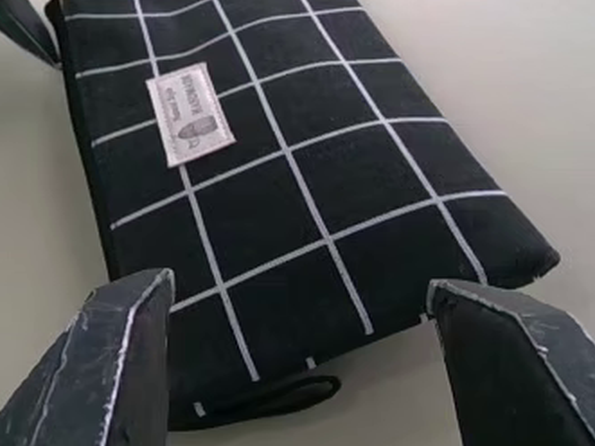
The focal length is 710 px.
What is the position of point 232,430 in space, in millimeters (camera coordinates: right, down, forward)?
(-19, 60, 206)

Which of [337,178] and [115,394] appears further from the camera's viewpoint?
[337,178]

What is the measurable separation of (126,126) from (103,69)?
0.038m

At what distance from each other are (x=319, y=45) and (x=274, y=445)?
0.150 m

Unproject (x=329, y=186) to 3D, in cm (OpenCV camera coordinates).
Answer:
(1.0, -1.2, 22.5)

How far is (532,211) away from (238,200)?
0.094 meters

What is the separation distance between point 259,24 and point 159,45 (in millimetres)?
43

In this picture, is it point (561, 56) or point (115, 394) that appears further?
point (561, 56)

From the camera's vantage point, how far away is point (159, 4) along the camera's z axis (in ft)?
1.017

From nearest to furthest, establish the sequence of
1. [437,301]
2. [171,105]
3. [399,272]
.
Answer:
[437,301] < [399,272] < [171,105]

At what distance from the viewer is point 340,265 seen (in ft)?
0.682

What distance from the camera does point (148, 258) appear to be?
8.69 inches

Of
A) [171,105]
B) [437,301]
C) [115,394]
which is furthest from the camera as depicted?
[171,105]

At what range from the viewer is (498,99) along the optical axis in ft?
0.851

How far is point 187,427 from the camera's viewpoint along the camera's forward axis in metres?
0.195

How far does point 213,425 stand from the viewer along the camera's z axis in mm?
197

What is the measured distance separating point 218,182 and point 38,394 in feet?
0.565

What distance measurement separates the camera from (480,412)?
0.280 ft

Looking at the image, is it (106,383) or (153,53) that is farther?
(153,53)

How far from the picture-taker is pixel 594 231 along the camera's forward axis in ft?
0.734

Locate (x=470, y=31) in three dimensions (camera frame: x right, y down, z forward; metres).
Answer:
(0.067, -0.074, 0.281)

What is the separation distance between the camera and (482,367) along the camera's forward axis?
8.5cm
